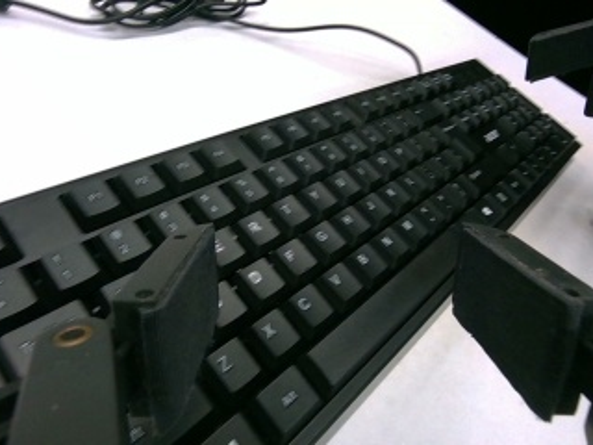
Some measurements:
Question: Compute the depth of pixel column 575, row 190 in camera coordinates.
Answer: About 32.7 centimetres

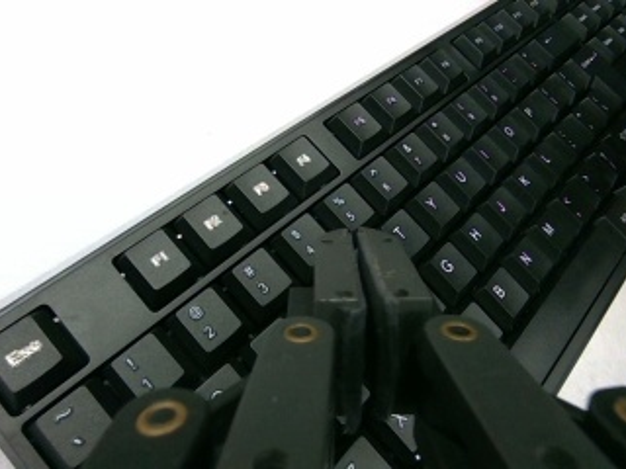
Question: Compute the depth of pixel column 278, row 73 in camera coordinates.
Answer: About 18.7 centimetres

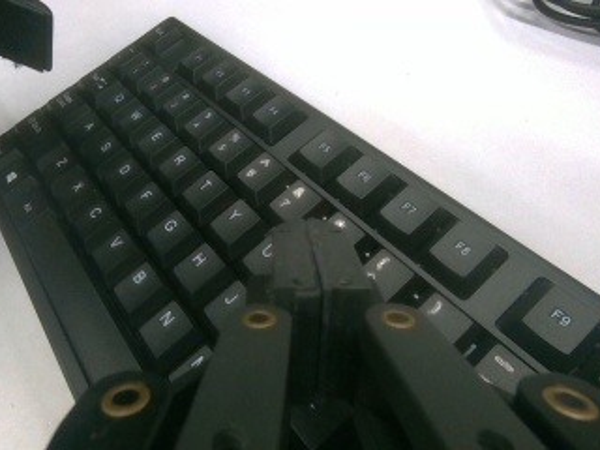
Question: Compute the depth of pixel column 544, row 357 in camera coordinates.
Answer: About 10.3 centimetres

